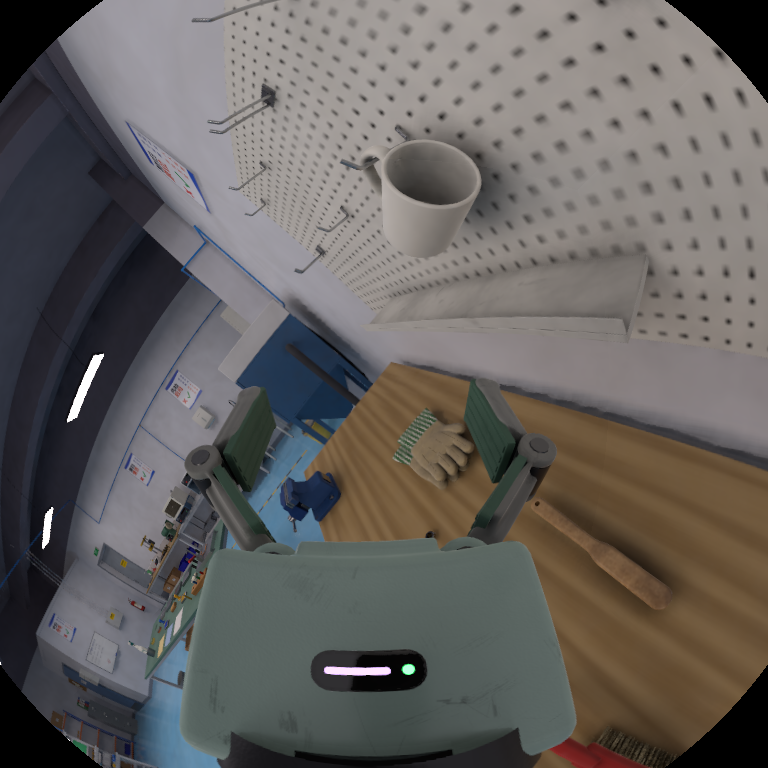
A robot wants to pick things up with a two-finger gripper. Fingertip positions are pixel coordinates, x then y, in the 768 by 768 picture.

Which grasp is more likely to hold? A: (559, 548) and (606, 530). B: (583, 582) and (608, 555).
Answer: A

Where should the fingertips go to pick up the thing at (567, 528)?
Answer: [[587, 566], [610, 537]]

